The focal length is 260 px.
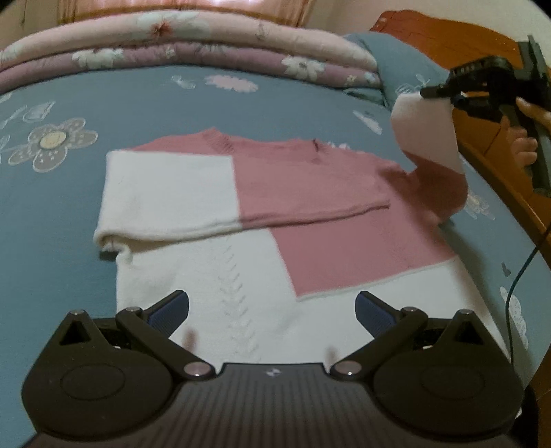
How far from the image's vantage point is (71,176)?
9.88 inches

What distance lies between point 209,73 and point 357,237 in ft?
2.148

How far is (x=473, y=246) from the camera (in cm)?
37.6

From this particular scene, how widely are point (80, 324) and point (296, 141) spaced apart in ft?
1.377

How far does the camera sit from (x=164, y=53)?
24.49 inches

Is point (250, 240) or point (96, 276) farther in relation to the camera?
point (250, 240)

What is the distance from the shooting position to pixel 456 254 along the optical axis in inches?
12.65

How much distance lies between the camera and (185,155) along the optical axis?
305 millimetres

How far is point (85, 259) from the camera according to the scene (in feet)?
0.622

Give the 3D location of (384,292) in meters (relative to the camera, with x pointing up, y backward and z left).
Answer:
(-0.063, -0.248, -0.118)

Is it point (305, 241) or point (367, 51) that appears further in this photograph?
point (367, 51)

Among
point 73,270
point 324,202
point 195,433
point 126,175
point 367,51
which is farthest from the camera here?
point 367,51

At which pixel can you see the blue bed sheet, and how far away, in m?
(172, 103), 0.444 m

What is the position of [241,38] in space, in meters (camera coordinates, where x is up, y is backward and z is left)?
(0.638, -0.664, 0.103)

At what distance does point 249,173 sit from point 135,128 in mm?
220

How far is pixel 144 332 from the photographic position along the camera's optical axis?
77 mm

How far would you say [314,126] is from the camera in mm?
511

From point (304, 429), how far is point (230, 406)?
0.057ft
